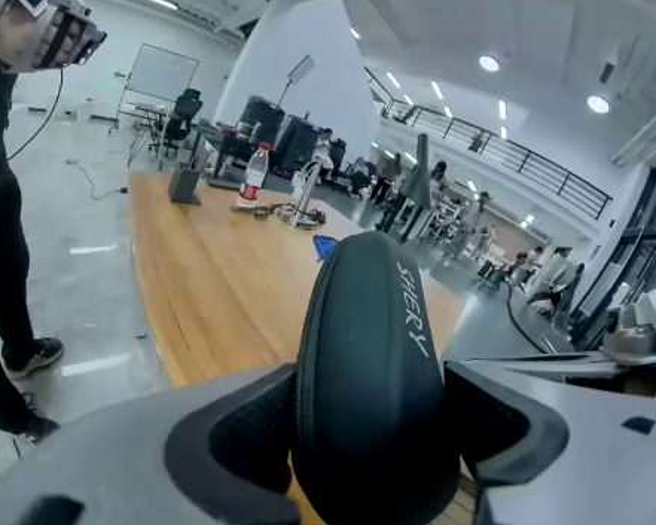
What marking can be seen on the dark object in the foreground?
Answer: It has the word "SHERY" printed on it in light letters.
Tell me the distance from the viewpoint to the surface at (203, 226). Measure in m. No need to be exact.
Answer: I'd say 0.6 metres.
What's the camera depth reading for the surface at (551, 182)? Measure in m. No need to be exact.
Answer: About 3.9 metres.
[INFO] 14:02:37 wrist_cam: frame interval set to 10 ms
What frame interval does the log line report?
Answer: 10 ms
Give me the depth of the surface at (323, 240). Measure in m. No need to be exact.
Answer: The depth is 0.8 metres.
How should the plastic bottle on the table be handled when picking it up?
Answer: Grip it gently around its body and keep it upright so it isn't crushed or tipped over.
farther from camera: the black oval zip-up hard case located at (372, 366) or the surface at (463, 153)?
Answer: The surface at (463, 153) is more distant.
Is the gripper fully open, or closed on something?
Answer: Closed on something
